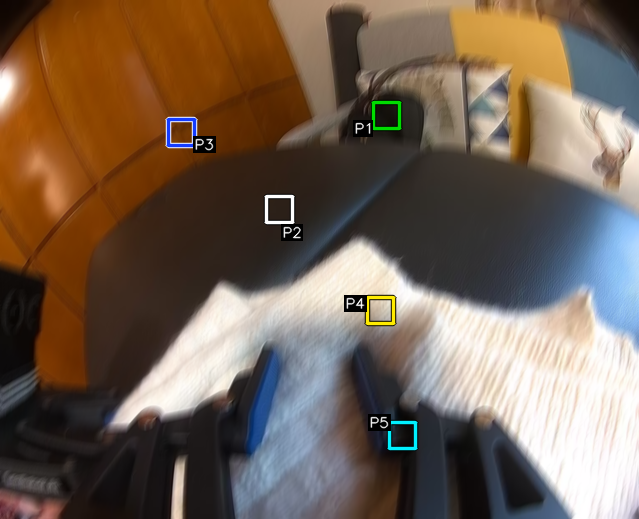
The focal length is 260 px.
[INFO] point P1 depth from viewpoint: 62.7 cm
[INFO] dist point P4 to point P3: 110.4 cm
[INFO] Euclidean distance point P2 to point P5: 29.7 cm
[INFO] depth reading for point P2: 32.2 cm
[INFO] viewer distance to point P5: 5.8 cm
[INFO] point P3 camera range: 86.0 cm
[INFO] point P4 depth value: 12.4 cm
